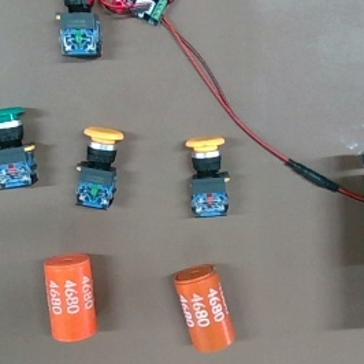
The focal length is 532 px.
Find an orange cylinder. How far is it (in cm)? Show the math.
Location: (70, 298)
Edges: (49, 300), (94, 295)
Span in the image = sqrt((94 - 49)^2 + (300 - 295)^2) = 45 px
True span ≈ 4.4 cm
Depth = focal length * true span / span in the image = 532 * 4.4 / 45 = 52.0 cm
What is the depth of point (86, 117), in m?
0.542
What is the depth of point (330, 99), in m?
0.536
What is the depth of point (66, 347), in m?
0.583
